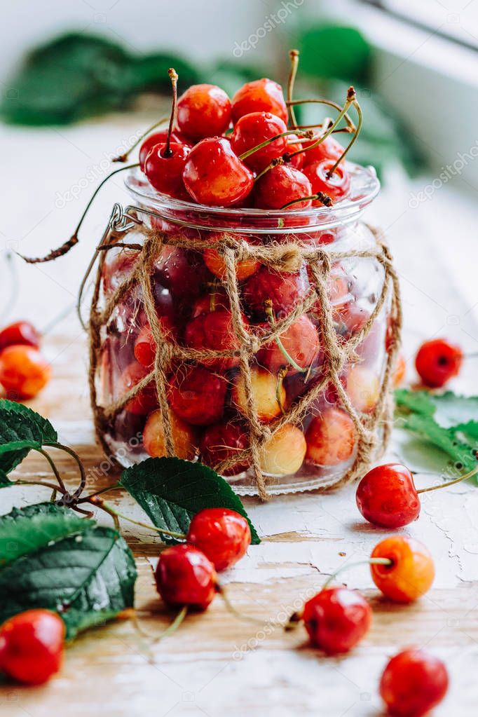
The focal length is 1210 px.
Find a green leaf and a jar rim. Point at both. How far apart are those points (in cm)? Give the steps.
Green leaf: at (179, 493), depth ~ 39.9 cm
Jar rim: at (254, 215), depth ~ 40.0 cm
Offset across the image ~ 9.5 cm
Depth offset = 40.0 - 39.9 = 0.1 cm
Total distance = sqrt(offset across the image**2 + depth offset**2) = sqrt(9.5**2 + 0.1**2) = 9.5 cm
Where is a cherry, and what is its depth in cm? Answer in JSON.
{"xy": [216, 174], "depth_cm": 38.8}
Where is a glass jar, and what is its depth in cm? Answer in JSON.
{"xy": [265, 329], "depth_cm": 40.2}
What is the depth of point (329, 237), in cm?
42.0
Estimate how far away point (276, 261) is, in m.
0.399
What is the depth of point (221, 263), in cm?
39.8
